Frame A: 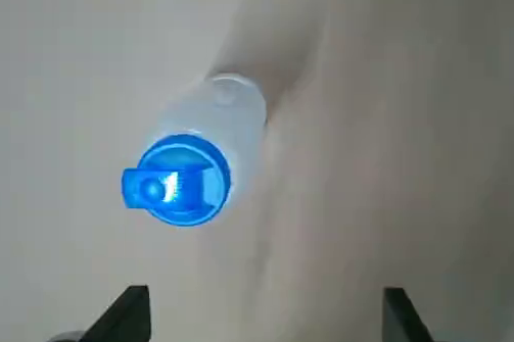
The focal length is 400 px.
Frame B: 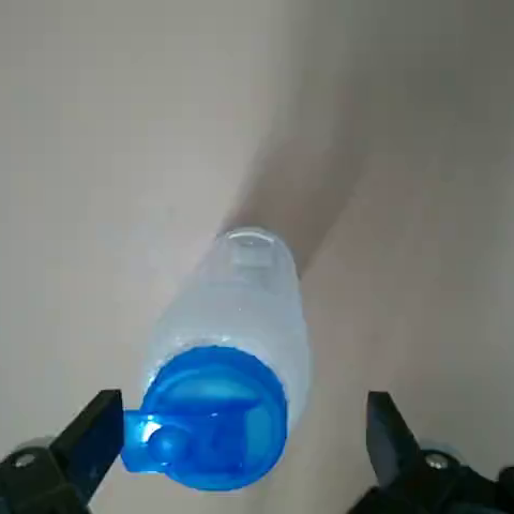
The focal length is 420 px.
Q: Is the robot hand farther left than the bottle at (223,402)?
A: no
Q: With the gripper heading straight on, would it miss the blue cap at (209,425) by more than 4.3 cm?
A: no
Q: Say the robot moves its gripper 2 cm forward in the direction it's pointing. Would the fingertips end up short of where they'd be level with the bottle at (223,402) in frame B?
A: no
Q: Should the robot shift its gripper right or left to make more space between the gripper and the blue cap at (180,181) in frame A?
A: right
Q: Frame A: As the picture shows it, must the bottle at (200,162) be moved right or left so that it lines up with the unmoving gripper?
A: right
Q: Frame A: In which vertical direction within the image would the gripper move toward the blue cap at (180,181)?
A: up
